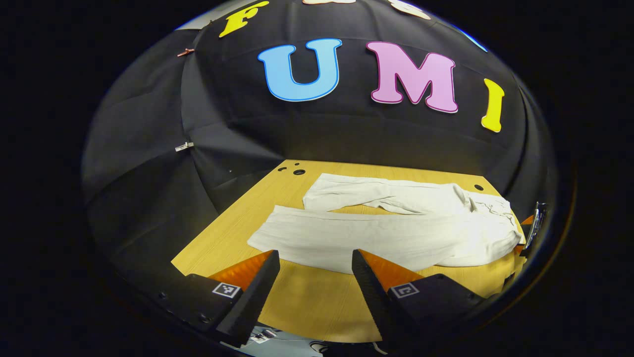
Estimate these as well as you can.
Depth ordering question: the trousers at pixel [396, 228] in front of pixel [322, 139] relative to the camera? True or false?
True
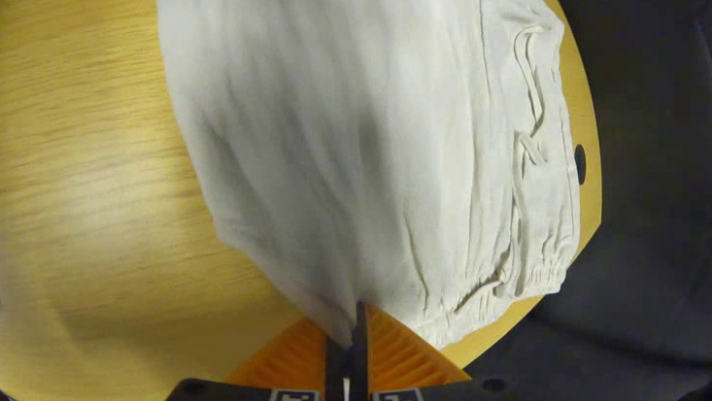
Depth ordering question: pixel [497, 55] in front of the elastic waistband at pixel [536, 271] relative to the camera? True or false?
True
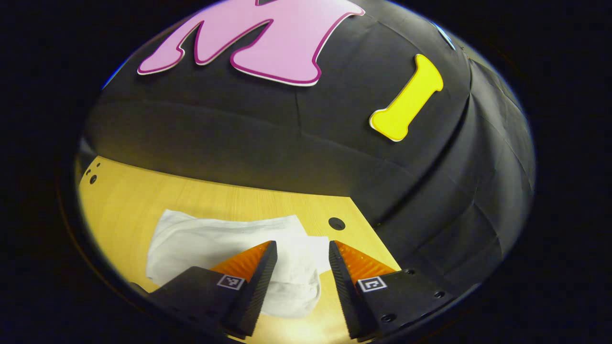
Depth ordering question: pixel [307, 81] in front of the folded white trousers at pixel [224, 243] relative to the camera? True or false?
True
